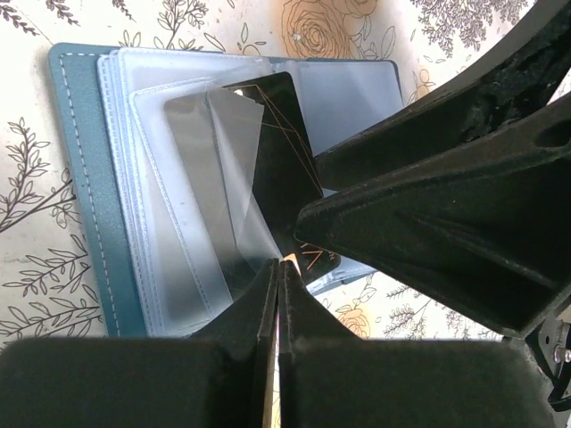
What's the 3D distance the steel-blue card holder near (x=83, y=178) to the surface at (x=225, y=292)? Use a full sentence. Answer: The steel-blue card holder near (x=83, y=178) and the surface at (x=225, y=292) are 6.2 cm apart.
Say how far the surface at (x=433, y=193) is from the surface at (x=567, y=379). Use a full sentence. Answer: The estimated distance from the surface at (x=567, y=379) to the surface at (x=433, y=193) is 28.2 cm.
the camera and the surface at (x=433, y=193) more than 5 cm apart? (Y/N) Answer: Y.
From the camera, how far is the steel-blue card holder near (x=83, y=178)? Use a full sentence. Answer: In camera coordinates, the steel-blue card holder near (x=83, y=178) has a depth of 12.1 cm.
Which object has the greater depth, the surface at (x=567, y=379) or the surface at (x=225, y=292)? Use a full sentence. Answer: Checking the surface at (x=567, y=379) against the surface at (x=225, y=292), the farther from the camera turns out to be the surface at (x=567, y=379).
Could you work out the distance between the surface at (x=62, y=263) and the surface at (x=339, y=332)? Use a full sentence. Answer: Measured point to point, the surface at (x=62, y=263) and the surface at (x=339, y=332) are 9.1 cm apart.
